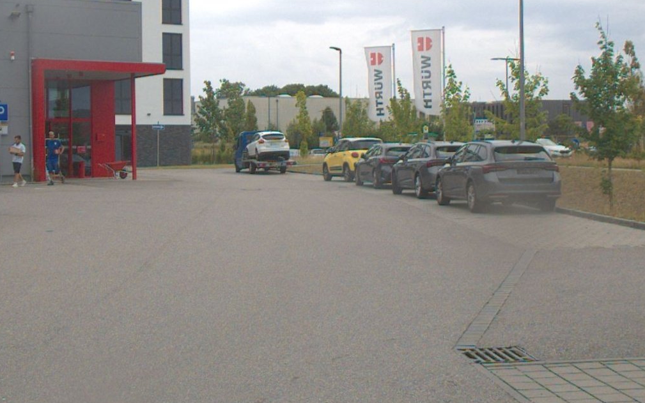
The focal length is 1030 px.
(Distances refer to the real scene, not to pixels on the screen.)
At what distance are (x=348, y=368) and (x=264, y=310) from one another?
7.98ft

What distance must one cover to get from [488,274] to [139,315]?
4.62 meters

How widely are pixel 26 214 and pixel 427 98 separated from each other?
99.0 feet

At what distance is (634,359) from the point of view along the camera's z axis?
742 centimetres

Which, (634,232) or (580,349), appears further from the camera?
(634,232)

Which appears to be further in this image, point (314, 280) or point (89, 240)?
point (89, 240)

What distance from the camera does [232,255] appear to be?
1392 cm

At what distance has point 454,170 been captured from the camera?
77.6 ft

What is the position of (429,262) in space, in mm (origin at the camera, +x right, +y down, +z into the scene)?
(1330, 719, 13129)

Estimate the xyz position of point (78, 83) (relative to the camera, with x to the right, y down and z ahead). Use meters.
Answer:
(-10.29, -4.72, 42.69)

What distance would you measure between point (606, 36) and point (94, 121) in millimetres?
21825

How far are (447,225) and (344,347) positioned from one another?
11226mm

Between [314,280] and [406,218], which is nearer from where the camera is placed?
[314,280]

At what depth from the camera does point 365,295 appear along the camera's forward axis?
1032cm

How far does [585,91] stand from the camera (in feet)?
103

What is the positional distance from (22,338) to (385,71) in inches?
1945

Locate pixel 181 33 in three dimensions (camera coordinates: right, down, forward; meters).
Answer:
(-10.36, -11.81, 75.05)

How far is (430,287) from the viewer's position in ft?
36.1

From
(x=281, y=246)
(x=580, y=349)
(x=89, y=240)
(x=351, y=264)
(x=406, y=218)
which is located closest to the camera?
(x=580, y=349)

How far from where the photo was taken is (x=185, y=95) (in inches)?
2968

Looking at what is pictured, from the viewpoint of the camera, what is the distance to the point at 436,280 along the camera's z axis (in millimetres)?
11536

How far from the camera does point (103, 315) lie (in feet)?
29.7

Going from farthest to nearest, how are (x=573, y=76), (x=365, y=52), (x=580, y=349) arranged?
(x=365, y=52), (x=573, y=76), (x=580, y=349)
